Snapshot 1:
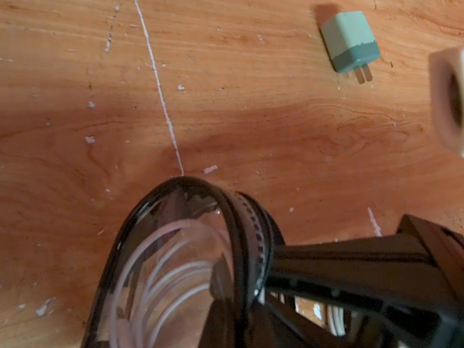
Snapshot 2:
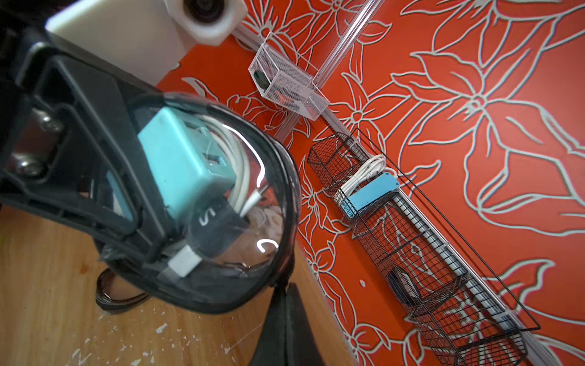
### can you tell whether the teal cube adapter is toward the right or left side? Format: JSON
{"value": "left"}

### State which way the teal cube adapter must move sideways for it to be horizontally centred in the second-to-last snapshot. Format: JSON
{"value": "left"}

